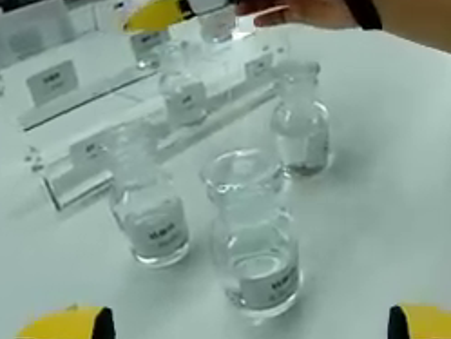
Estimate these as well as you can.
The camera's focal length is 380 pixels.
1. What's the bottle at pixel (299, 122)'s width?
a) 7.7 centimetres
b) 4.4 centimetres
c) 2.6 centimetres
b
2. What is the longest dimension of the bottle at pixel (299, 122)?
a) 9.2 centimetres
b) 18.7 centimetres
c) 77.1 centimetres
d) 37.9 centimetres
a
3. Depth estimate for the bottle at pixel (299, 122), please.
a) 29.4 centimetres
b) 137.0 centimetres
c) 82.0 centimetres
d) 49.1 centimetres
a
